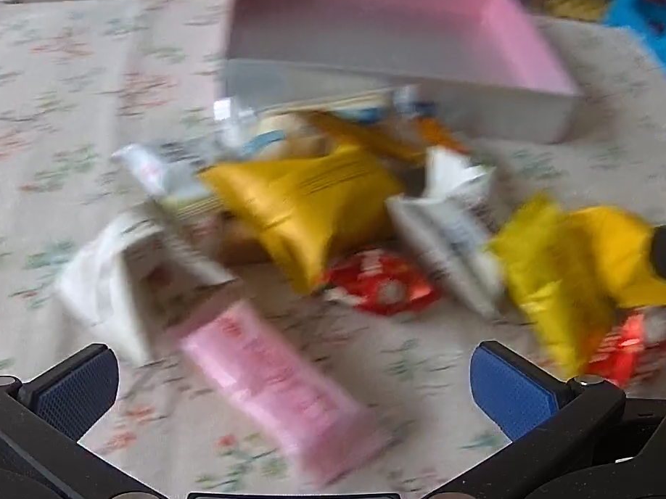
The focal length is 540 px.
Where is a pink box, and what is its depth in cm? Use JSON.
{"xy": [316, 25], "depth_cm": 45.0}
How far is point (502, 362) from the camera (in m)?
0.12
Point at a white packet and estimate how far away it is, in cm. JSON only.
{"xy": [139, 284], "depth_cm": 23.1}
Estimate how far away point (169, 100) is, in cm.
37.5
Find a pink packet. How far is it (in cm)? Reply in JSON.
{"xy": [316, 421], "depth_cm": 20.4}
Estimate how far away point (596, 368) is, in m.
0.24
